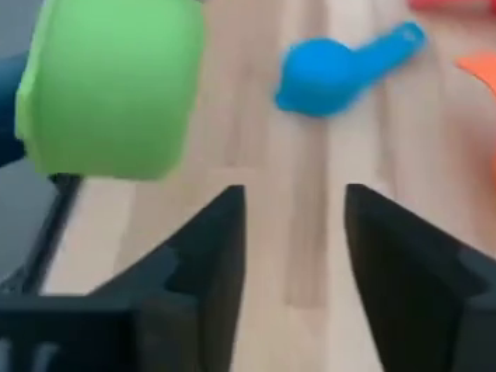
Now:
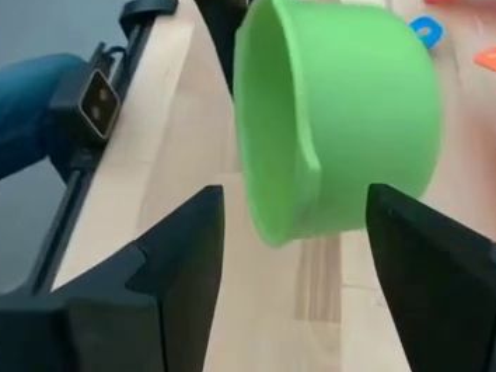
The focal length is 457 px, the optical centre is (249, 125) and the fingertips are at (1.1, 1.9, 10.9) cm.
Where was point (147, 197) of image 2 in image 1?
[139, 192]
